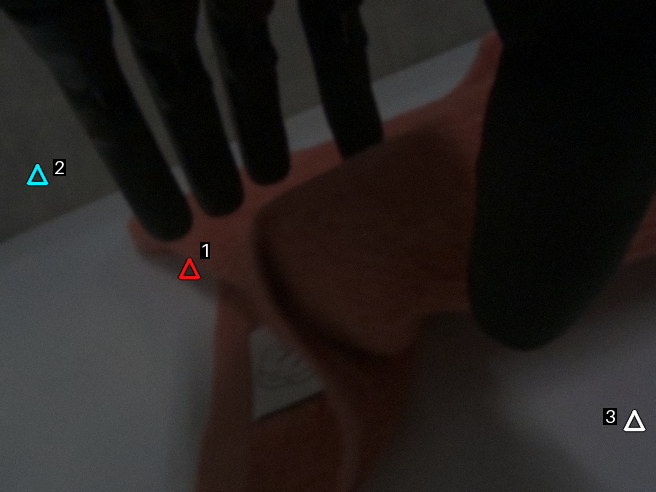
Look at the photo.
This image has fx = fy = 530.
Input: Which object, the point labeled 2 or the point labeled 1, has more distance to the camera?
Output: point labeled 2
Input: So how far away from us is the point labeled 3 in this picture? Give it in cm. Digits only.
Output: 12.9
